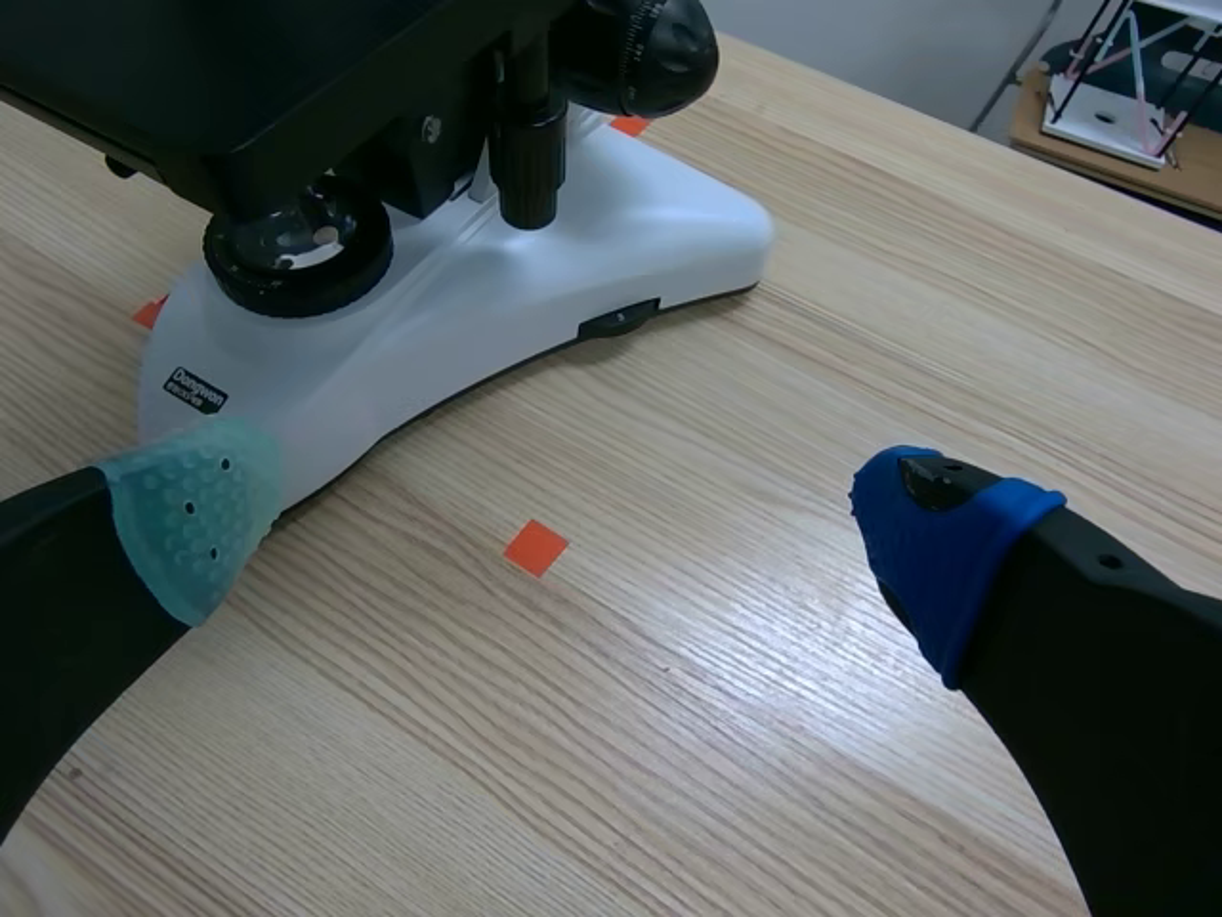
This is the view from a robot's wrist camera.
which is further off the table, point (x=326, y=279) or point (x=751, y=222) point (x=326, y=279)
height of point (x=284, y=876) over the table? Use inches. 0.0
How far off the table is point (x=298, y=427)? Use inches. 2.1
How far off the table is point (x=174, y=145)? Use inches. 7.2
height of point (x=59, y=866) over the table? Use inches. 0.0
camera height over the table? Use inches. 11.2
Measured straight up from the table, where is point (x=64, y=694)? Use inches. 7.7
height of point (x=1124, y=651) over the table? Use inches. 8.7
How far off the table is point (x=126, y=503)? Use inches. 7.9
